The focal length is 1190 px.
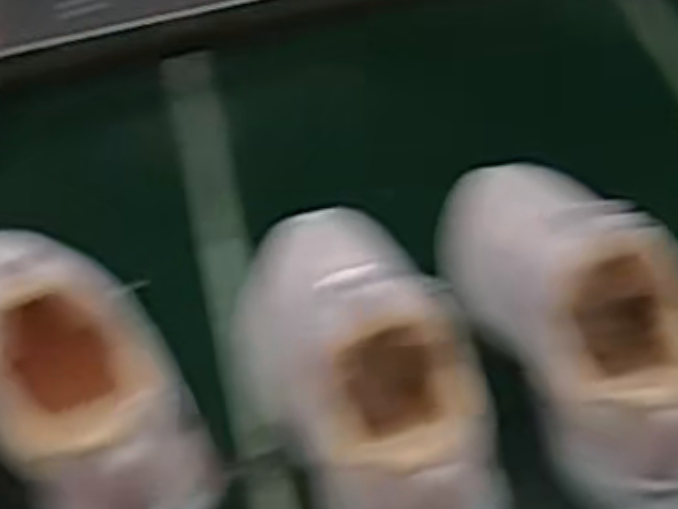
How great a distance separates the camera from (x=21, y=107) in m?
1.02

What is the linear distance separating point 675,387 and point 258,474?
207 mm

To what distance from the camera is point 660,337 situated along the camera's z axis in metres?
0.56

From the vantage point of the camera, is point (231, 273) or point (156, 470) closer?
point (156, 470)

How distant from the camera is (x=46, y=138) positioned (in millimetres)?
1045

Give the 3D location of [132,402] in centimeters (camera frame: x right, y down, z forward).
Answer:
(-9.4, 6.7, 54.8)

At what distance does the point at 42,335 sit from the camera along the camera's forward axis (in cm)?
56.5

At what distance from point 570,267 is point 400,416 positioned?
10.2cm

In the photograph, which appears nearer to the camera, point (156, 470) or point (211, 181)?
point (156, 470)

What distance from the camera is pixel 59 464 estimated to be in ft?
1.72

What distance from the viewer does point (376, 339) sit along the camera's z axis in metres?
0.54

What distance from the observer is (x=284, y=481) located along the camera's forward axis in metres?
0.59

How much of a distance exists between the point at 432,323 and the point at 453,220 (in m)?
0.13

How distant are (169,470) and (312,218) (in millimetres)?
164

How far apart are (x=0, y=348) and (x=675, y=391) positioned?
0.996ft

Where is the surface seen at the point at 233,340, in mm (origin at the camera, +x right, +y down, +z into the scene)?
(-57, 47, 656)

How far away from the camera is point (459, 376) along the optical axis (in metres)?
0.55

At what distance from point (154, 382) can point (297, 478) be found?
0.274ft

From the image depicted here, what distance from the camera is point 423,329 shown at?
21.40 inches

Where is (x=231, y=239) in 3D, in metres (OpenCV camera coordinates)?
(-0.063, -0.009, 0.703)
